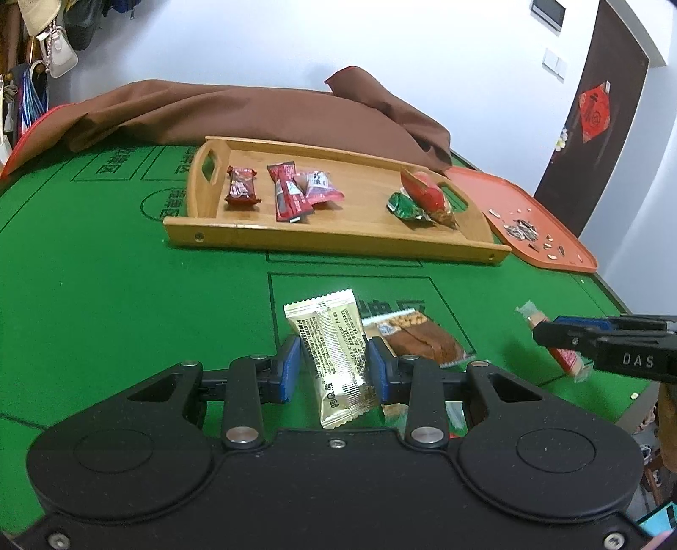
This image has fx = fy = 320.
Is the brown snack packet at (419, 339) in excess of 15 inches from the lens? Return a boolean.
False
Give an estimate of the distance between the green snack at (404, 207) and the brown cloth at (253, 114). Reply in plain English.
Somewhere around 11.6 inches.
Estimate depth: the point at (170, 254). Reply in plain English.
I'd estimate 9.6 inches.
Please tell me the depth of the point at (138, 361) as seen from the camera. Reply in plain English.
Roughly 6.4 inches.
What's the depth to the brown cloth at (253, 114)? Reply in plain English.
18.1 inches.
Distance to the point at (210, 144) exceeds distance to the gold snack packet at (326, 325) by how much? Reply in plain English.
I'd say 7.9 inches.
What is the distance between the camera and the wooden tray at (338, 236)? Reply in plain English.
That's 11.1 inches.
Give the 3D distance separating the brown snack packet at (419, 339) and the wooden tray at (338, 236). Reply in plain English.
That's roughly 4.6 inches.
